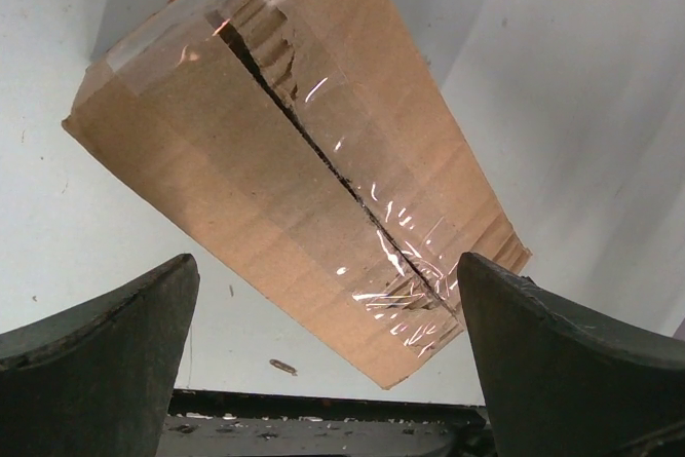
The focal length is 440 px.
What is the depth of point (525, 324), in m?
0.10
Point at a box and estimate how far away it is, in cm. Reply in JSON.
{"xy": [259, 112], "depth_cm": 13.0}
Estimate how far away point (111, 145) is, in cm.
11.9
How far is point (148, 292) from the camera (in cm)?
10.9
